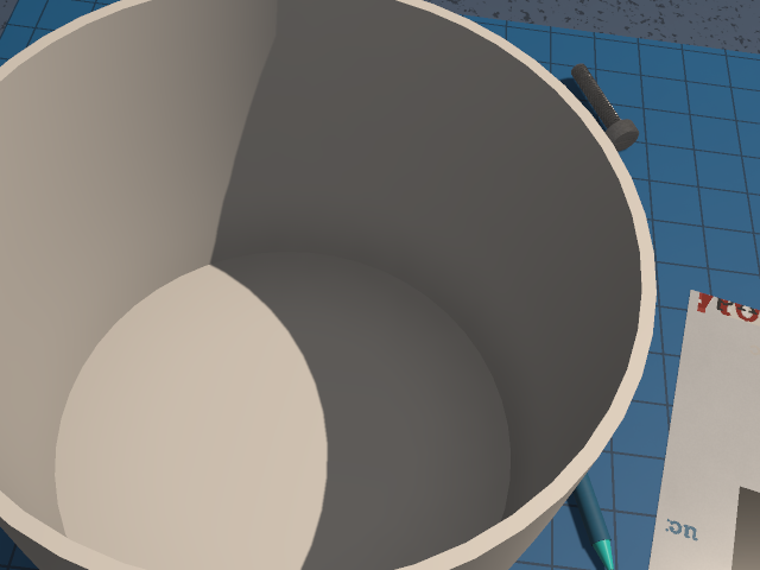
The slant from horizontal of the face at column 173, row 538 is 0 deg.
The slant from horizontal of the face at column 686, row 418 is 0 deg.
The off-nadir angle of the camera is 33 deg.
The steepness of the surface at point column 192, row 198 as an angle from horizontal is 87 deg.
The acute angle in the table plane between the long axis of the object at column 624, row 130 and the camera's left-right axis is 70 deg.
